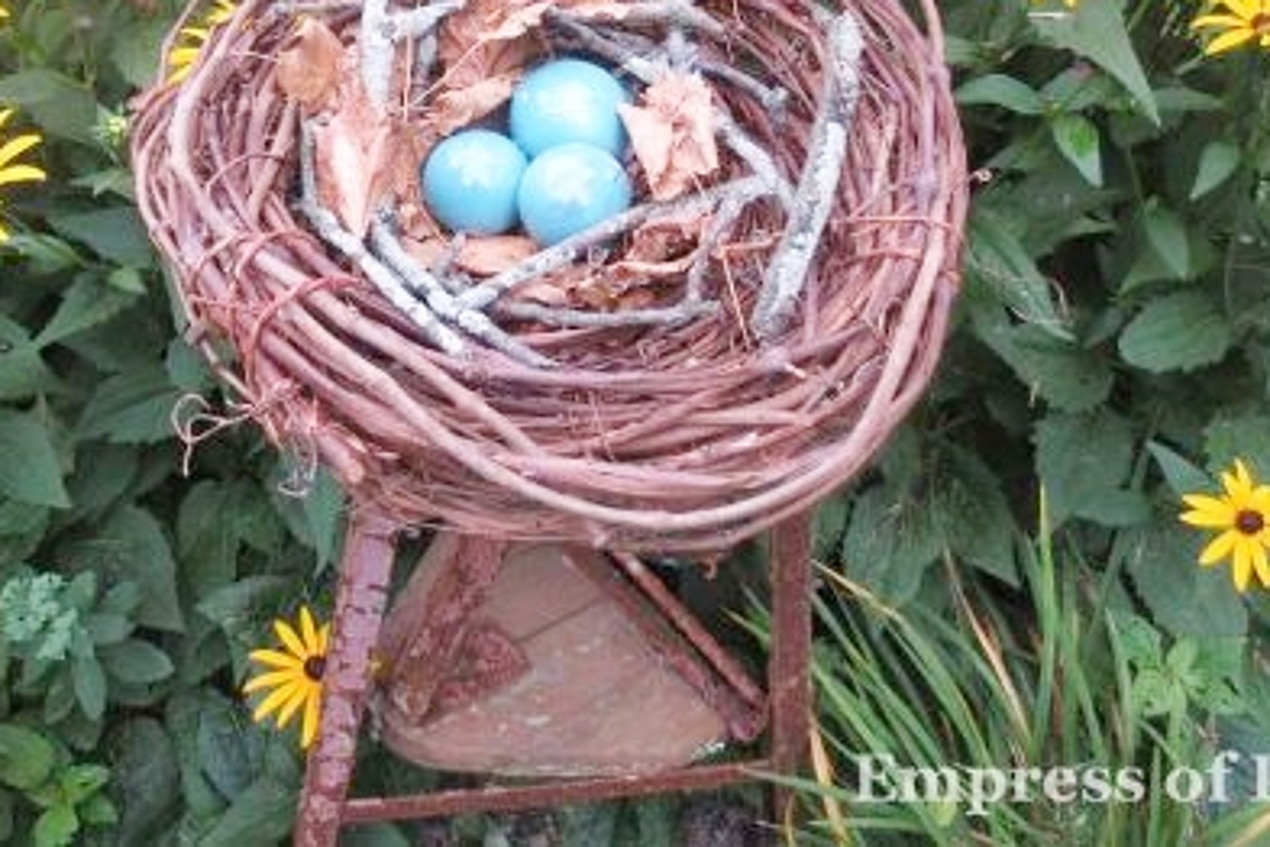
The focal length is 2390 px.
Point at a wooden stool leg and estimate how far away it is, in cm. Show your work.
Position in the image: (790, 654)
Edge pixels: (786, 819), (793, 518)
Apparent size = √((793 − 786)² + (819 − 518)²) = 301 px
True size ≈ 13.3 cm
Distance from the camera = focal length × true size ÷ apparent size = 2390 × 13.3 ÷ 301 = 105.6 cm
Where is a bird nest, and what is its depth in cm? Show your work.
Position in the image: (625, 308)
Edge pixels: (147, 218), (961, 211)
Apparent size = √((961 − 147)² + (218 − 211)²) = 814 px
True size ≈ 33.0 cm
Distance from the camera = focal length × true size ÷ apparent size = 2390 × 33.0 ÷ 814 = 96.9 cm
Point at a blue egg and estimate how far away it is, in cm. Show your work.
Position in the image: (567, 108)
Edge pixels: (508, 111), (625, 101)
Apparent size = √((625 − 508)² + (111 − 101)²) = 117 px
True size ≈ 5.1 cm
Distance from the camera = focal length × true size ÷ apparent size = 2390 × 5.1 ÷ 117 = 104.2 cm
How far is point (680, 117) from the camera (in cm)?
102.2
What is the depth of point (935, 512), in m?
1.209
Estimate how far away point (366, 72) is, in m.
1.006
